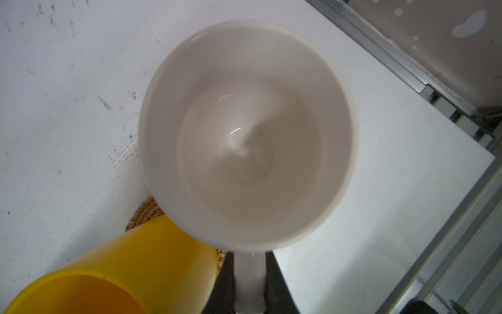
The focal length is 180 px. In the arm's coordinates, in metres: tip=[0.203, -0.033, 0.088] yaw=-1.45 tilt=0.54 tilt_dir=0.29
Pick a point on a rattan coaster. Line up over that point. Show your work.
Rattan coaster: at (144, 215)
Going straight down, the gripper lands at: (248, 255)
Error right in the picture: about -0.111 m
Error up in the picture: about 0.000 m
Picture right, in the arm's axes = (cos(yaw), sin(yaw)) = (cos(-1.45), sin(-1.45)) = (0.121, -0.993)
Picture up, in the arm's axes = (-sin(yaw), cos(yaw)) = (0.993, 0.121)
Move = error right * picture right + error up * picture up = -0.111 * (0.121, -0.993) + 0.000 * (0.993, 0.121) = (-0.013, 0.110) m
New position = tip + move = (0.203, -0.033) + (-0.013, 0.110) = (0.190, 0.077) m
Distance to move = sqrt((-0.013)^2 + 0.110^2) = 0.111 m
Lined up to begin with (within 0.02 m)? 0.111 >= 0.02, so no
